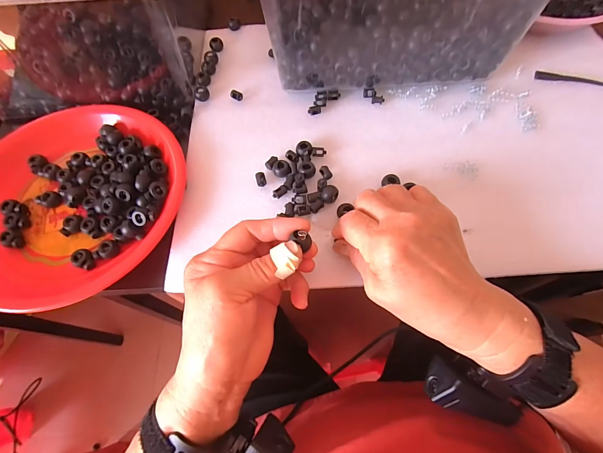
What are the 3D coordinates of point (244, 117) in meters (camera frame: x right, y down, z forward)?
(-0.067, -0.128, 0.366)

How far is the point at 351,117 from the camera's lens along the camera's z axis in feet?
1.18

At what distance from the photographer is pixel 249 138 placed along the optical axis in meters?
0.35

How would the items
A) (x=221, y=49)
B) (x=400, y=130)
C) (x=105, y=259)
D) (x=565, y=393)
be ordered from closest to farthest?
(x=565, y=393) → (x=105, y=259) → (x=400, y=130) → (x=221, y=49)

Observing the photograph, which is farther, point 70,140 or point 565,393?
point 70,140

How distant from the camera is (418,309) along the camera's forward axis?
209mm

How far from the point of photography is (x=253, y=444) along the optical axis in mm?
216

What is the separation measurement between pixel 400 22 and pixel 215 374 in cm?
39.2

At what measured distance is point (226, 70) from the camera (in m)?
0.40

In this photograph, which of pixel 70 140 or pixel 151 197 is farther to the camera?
pixel 70 140

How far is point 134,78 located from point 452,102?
14.85 inches

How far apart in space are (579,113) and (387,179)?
23.4 centimetres

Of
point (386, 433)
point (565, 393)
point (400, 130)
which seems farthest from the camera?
point (400, 130)

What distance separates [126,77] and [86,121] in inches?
2.91

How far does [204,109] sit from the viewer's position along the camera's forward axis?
375mm

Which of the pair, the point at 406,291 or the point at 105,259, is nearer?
the point at 406,291

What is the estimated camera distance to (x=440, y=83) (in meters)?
0.37

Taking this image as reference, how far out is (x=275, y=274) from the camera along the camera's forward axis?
0.22 m

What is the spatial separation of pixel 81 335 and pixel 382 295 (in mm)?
1075

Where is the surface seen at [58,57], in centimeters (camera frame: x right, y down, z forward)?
(-29.4, -20.5, 37.8)

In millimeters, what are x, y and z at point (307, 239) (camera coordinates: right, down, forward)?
(5, 9, 234)

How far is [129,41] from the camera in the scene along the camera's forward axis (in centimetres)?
38.8

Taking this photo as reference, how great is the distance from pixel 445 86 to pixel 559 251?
8.45 inches
